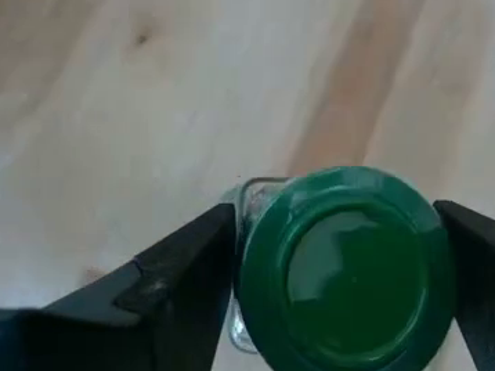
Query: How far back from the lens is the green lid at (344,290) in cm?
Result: Around 8.3 centimetres
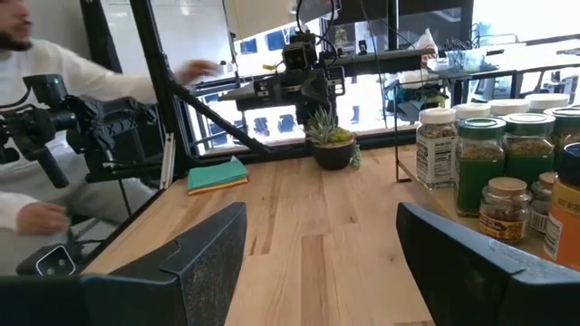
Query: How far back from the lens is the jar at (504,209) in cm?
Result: Around 27.3 centimetres
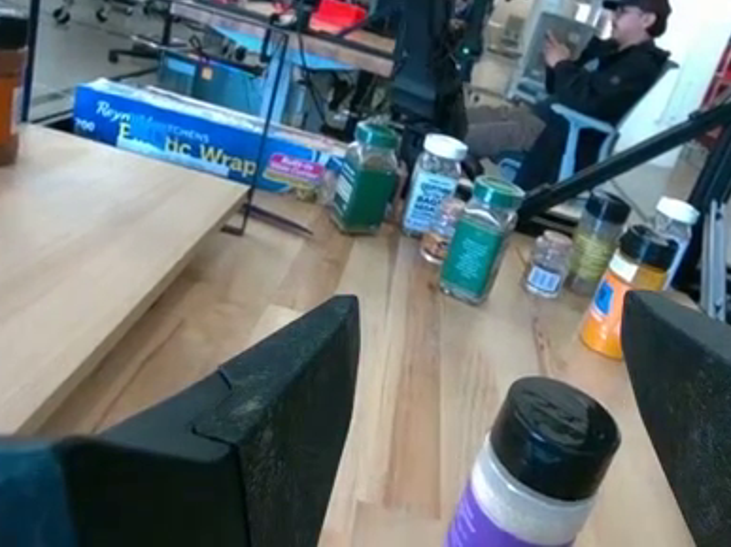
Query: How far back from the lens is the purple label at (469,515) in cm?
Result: Around 23.1 centimetres
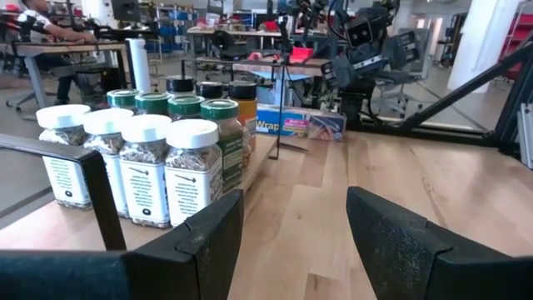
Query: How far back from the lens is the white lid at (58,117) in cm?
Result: Around 25.4 centimetres
